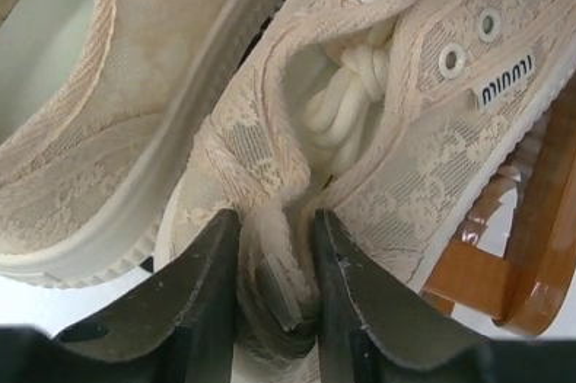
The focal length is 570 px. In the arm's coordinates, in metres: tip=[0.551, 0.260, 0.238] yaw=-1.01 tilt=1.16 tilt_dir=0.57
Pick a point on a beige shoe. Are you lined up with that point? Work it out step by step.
Beige shoe: pixel (413, 57)
Spot straight below the gripper: (277, 219)
Error right in the image ≈ 0.031 m
Error up in the image ≈ 0.031 m
Image right, in the arm's axes = (cos(yaw), sin(yaw)) = (cos(-1.01), sin(-1.01)) = (0.532, -0.847)
Image up, in the arm's axes = (-sin(yaw), cos(yaw)) = (0.847, 0.532)
Move = error right × image right + error up × image up = 0.031 × (0.532, -0.847) + 0.031 × (0.847, 0.532) = (0.043, -0.010) m
Goal = tip + move = (0.551, 0.260) + (0.043, -0.010) = (0.594, 0.250) m
Distance to move = √(0.043² + (-0.010)²) = 0.044 m
Lined up (within 0.02 m)? 0.044 ≥ 0.02, so no
